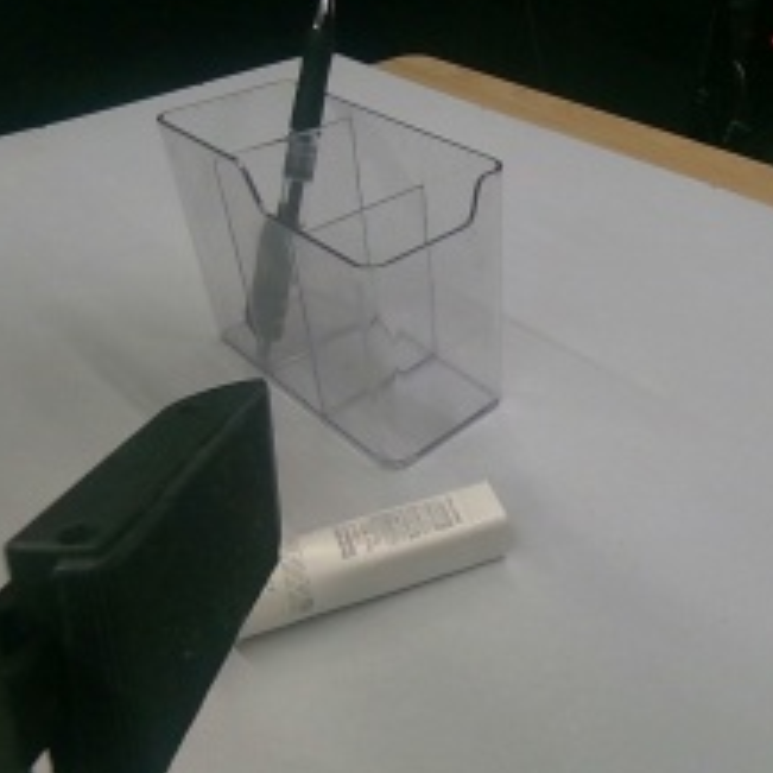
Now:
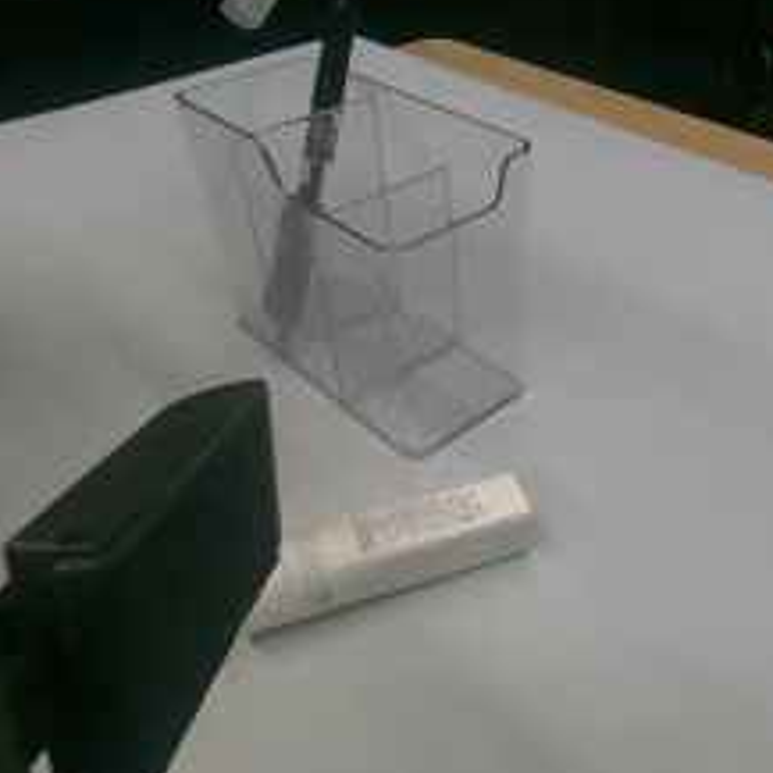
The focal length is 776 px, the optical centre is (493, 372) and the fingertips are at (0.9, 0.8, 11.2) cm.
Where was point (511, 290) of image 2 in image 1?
[486, 304]
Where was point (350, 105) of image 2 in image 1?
[328, 126]
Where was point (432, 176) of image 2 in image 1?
[409, 194]
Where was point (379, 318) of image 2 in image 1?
[358, 332]
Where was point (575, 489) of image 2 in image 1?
[550, 496]
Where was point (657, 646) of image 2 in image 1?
[630, 646]
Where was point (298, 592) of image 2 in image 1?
[280, 599]
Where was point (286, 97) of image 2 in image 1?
[266, 119]
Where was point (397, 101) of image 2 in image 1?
[373, 122]
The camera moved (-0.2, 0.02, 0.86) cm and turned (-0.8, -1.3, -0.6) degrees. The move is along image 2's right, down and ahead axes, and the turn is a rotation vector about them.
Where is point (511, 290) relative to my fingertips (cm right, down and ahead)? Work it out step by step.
In image 1: (486, 304)
Lens distortion: small
Corrected for the turn = (486, 304) rotated by (0.8, 1.3, 0.6) degrees = (504, 293)
Parallax in x = 504 - 511 = -7 px, too small to triangulate
Depth ~ 26.7 cm
Right of the camera = (x - centre x) * depth / focal length = (511 - 493) * 26.7 / 776 = 0.6 cm
Down from the camera = (y - centre y) * depth / focal length = (290 - 372) * 26.7 / 776 = -2.8 cm
Offset = (right, down, depth) - fingertips = (0.6, -2.8, 26.7) - (0.9, 0.8, 11.2) = (-0.3, -3.6, 15.5) cm
Would closing now pinch that exact spot? no
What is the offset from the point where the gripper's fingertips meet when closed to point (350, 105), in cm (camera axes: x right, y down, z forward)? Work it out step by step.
In image 1: (328, 126)
Lens distortion: small
Corrected for the turn = (328, 126) rotated by (0.8, 1.3, 0.6) degrees = (348, 114)
Parallax in y = 114 - 105 = 9 px, too small to triangulate
Depth ~ 28.7 cm
Right of the camera = (x - centre x) * depth / focal length = (350 - 493) * 28.7 / 776 = -5.3 cm
Down from the camera = (y - centre y) * depth / focal length = (105 - 372) * 28.7 / 776 = -9.9 cm
Offset = (right, down, depth) - fingertips = (-5.3, -9.9, 28.7) - (0.9, 0.8, 11.2) = (-6.2, -10.7, 17.5) cm
Would closing now pinch that exact spot? no
